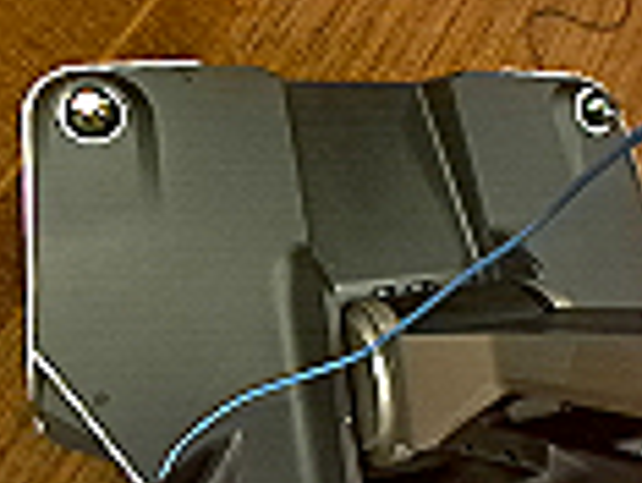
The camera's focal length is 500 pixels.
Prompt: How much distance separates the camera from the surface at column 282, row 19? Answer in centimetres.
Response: 80.3 cm

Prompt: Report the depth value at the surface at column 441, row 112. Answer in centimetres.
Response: 55.9 cm

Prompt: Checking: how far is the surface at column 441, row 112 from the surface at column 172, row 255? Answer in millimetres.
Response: 336 mm

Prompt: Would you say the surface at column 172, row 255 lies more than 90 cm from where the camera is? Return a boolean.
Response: false

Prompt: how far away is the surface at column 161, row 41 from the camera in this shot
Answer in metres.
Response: 0.736 m

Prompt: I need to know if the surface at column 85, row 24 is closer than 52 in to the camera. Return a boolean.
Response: true

